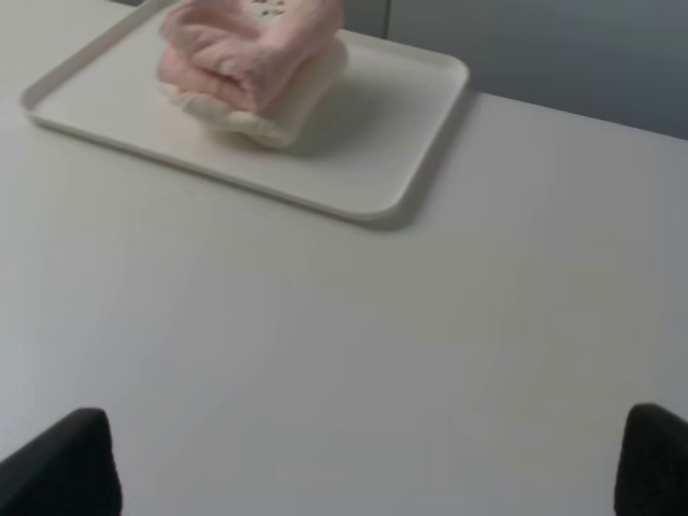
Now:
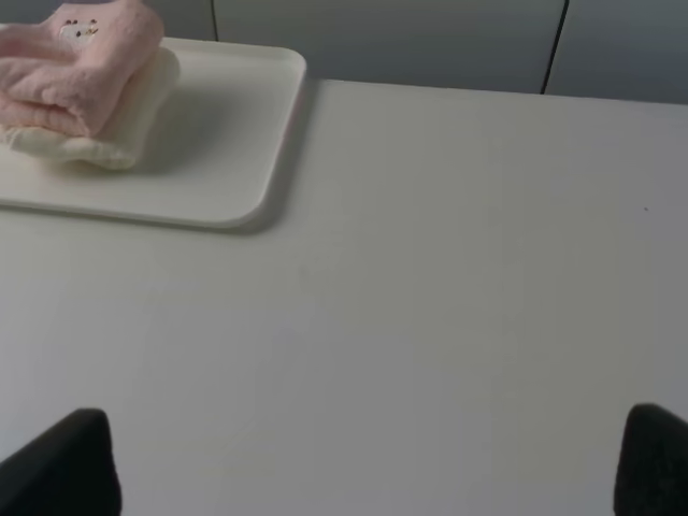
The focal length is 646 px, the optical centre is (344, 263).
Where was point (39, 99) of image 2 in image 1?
[217, 69]
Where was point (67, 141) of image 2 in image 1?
[232, 112]
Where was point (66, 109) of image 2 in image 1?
[239, 82]
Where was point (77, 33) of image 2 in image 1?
[264, 12]
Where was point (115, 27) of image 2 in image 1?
[298, 13]
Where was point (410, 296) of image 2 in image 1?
[530, 325]
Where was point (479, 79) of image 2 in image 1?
[645, 119]
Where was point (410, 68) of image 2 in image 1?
[573, 96]
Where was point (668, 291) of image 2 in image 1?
out of view
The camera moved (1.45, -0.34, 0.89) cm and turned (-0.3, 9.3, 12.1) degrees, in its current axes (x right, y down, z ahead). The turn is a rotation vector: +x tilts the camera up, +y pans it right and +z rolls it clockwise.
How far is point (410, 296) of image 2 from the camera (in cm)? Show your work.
Same point in image 1: (530, 325)
Lens distortion: small
Corrected for the turn = (530, 325) rotated by (0.3, -9.3, -12.1) degrees = (429, 291)
Shift in x = 429 - 410 = 19 px
Pixels from centre = 429 - 344 = 85 px
Depth = (focal length * move right - pixels from centre * move ahead) / shift = (646 * 1.45 - 85 * 0.89) / 19 = (936.7 - 75.65) / 19 = 861.05 / 19 = 45.3 cm
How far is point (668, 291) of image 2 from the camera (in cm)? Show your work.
Same point in image 1: out of view, so can't triangulate
Depth by eye ≈ 47.3 cm
